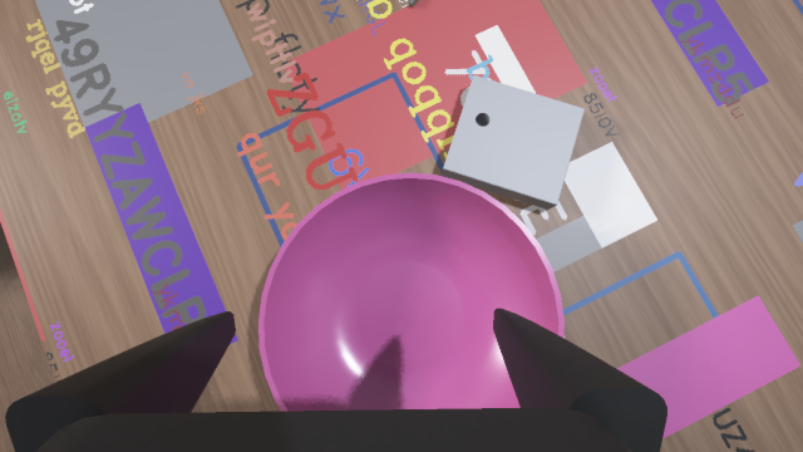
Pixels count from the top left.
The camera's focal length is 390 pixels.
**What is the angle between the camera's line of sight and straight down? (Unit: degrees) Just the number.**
8

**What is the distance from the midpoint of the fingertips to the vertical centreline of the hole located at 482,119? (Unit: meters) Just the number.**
0.132

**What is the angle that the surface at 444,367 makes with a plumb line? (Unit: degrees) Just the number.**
87

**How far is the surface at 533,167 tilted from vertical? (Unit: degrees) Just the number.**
90

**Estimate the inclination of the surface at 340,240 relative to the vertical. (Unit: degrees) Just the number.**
46

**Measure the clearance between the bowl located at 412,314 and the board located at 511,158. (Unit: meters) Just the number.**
0.022

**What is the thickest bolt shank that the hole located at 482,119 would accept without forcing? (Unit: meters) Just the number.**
0.009

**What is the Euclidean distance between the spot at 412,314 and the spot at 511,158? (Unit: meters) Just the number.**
0.114

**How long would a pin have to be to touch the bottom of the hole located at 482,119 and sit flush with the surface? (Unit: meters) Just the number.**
0.010

